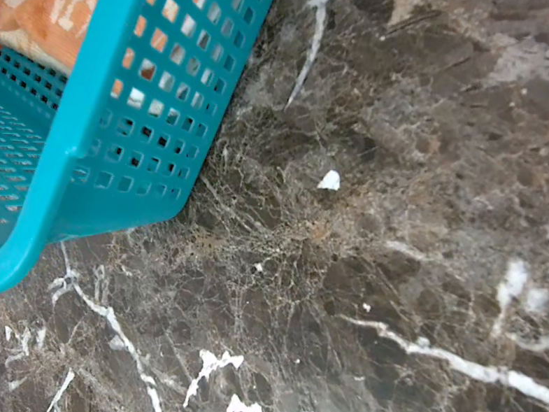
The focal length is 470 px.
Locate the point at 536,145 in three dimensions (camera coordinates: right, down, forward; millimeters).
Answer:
(95, -19, 179)

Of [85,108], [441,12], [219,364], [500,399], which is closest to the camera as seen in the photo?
[85,108]

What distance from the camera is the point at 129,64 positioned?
0.174 metres

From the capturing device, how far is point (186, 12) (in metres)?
0.189

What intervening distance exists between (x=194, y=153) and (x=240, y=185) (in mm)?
27

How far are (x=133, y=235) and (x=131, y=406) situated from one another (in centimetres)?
9.4

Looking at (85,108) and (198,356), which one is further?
(198,356)

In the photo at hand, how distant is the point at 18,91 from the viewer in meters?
0.347

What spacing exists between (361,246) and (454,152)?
51mm

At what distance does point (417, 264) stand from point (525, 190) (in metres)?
0.046

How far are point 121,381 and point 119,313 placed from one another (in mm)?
37

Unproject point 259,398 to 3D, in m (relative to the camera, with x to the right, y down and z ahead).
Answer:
(-0.008, 0.087, 0.217)

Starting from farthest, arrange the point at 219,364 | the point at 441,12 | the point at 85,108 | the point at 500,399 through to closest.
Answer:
the point at 219,364
the point at 441,12
the point at 500,399
the point at 85,108

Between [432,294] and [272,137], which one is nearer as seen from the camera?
[432,294]

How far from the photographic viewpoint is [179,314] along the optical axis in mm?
250

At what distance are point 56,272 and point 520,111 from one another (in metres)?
0.277

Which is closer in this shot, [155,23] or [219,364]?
[155,23]

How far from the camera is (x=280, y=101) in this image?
239mm

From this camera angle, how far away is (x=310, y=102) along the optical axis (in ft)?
0.756

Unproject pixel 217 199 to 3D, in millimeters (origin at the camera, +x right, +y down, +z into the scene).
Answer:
(-30, -2, 249)

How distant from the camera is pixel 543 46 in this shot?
18.4 centimetres

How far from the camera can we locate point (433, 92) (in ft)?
0.662

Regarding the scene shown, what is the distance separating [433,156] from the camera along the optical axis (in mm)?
197
